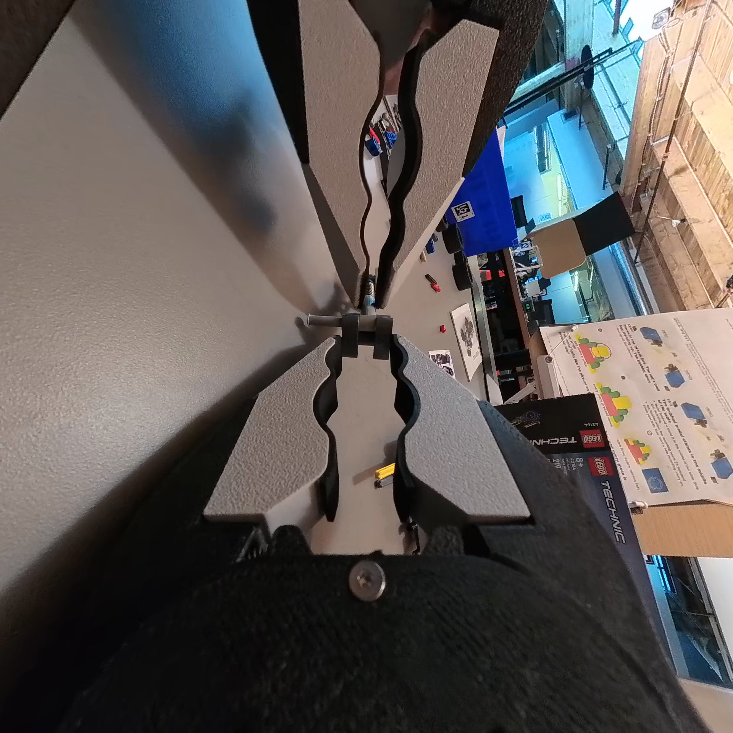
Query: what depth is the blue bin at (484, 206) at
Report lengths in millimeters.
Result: I'd estimate 511 mm.
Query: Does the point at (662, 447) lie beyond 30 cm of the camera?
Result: Yes
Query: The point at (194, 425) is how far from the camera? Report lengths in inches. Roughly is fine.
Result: The depth is 4 in.
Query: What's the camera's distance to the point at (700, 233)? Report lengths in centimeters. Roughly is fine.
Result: The camera is 455 cm from the point at (700, 233).
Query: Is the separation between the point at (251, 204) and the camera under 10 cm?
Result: No
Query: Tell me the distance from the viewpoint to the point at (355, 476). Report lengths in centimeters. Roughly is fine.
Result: Estimated at 16 cm.
